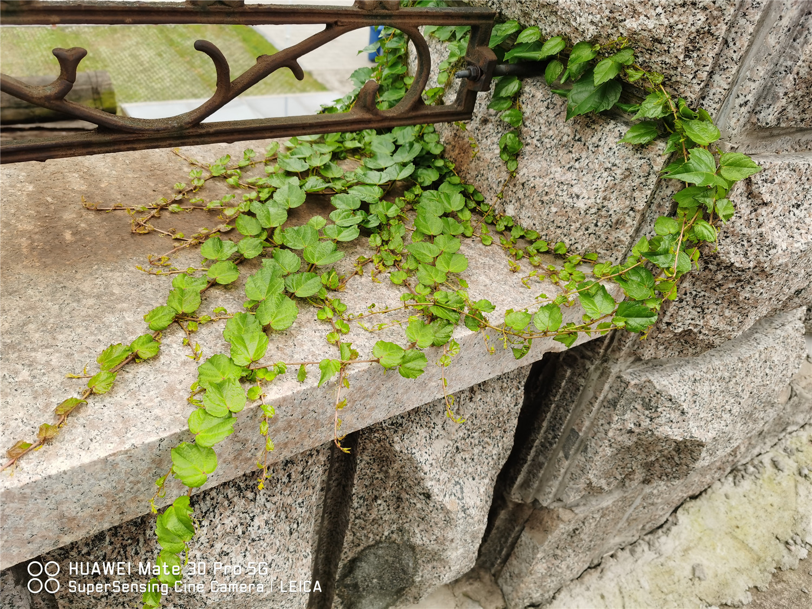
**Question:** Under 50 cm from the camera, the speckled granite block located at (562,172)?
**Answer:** No.

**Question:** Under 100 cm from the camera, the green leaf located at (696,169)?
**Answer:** Yes.

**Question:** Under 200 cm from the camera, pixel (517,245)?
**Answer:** Yes.

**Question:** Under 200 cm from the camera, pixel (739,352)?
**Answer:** Yes.

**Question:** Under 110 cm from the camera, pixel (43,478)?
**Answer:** Yes.

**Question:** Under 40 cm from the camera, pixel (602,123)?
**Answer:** No.

